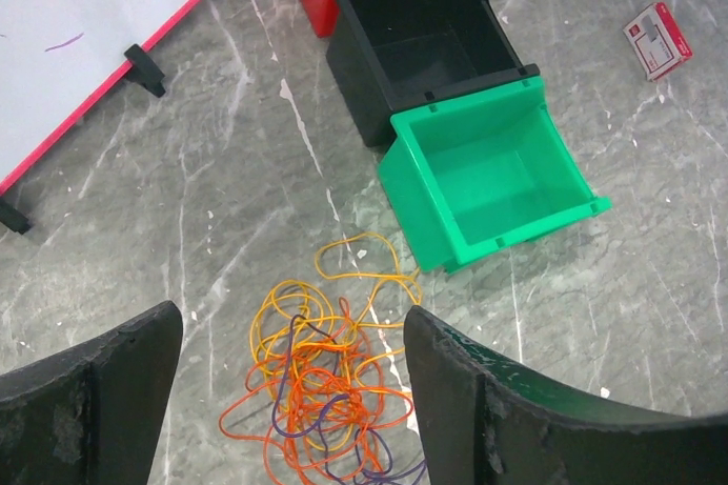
In this shot, the vertical image direction of the black bin at (418, 52) with respect to the adjoining green bin at (486, 186) is up.
As seen in the photo, from the adjoining green bin at (486, 186) the gripper is off to the left.
Best lateral move for the gripper to line up with the black bin at (418, 52): right.
